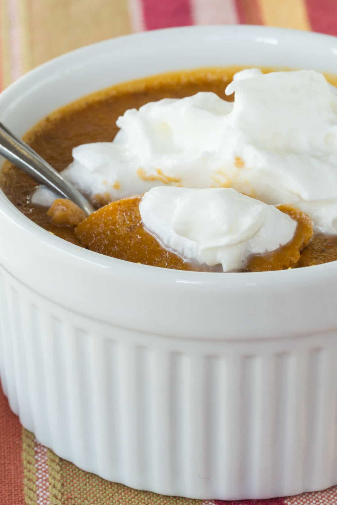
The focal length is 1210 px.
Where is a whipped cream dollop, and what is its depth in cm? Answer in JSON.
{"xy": [213, 224], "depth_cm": 25.1}
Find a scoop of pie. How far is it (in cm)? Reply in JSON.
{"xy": [148, 250], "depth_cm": 25.5}
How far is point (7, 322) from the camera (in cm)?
26.8
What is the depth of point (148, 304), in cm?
23.5
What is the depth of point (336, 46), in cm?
32.5
